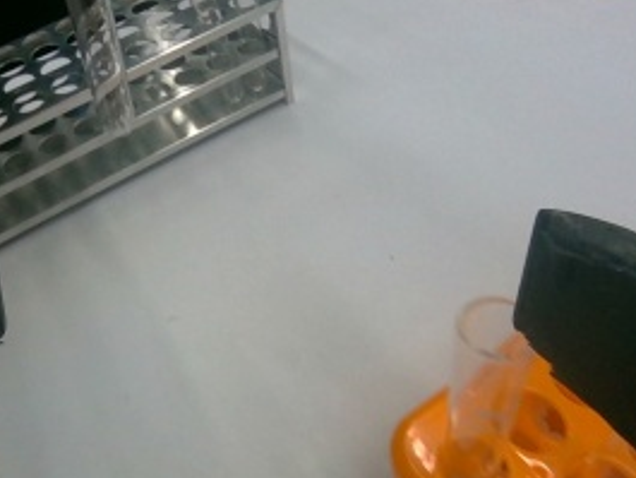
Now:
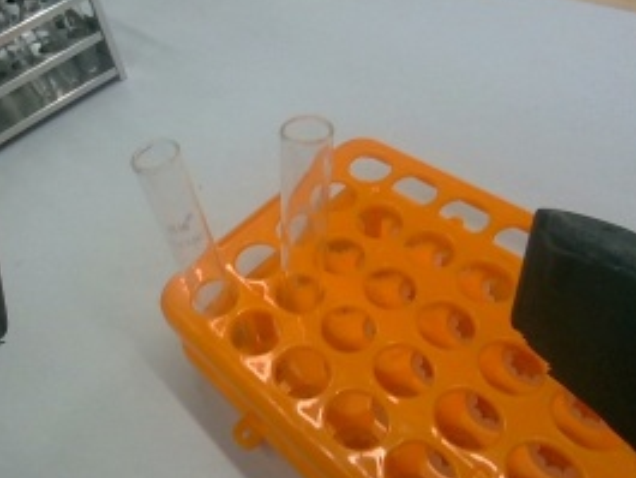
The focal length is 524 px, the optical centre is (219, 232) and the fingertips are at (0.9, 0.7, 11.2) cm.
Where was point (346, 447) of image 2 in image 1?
out of view
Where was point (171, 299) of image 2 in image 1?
[401, 441]
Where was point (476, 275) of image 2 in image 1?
out of view
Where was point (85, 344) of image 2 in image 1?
[252, 445]
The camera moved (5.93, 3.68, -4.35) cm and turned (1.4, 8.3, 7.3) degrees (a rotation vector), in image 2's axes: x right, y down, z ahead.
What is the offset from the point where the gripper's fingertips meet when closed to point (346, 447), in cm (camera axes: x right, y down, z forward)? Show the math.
In image 1: out of view, so can't triangulate
Estimated depth: about 15.1 cm
Right of the camera = (x - centre x) * depth / focal length = (346 - 219) * 15.1 / 524 = 3.7 cm
Down from the camera = (y - centre y) * depth / focal length = (447 - 232) * 15.1 / 524 = 6.2 cm
From the fingertips = (right, down, depth) - fingertips = (3.7, 6.2, 15.1) - (0.9, 0.7, 11.2) = (2.8, 5.5, 3.9) cm
Would closing now pinch that exact spot? no
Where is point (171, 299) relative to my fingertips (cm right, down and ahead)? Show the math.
In image 1: (401, 441)
Lens distortion: small
With the camera's turn undone = (401, 441) rotated by (-1.4, -8.3, -7.3) degrees = (346, 427)
Parallax in x = 346 - 171 = 175 px
Pixels from centre = 346 - 219 = 127 px
Depth = (focal length * move right - pixels from centre * move ahead) / parallax = (524 * 5.93 - 127 * (-4.35)) / 175 = (3107.32 - (-552.45)) / 175 = 3659.77 / 175 = 20.9 cm
Right of the camera = (x - centre x) * depth / focal length = (171 - 219) * 20.9 / 524 = -1.9 cm
Down from the camera = (y - centre y) * depth / focal length = (299 - 232) * 20.9 / 524 = 2.7 cm
From the fingertips = (right, down, depth) - fingertips = (-1.9, 2.7, 20.9) - (0.9, 0.7, 11.2) = (-2.8, 2.0, 9.7) cm
Would closing now pinch that exact spot? no
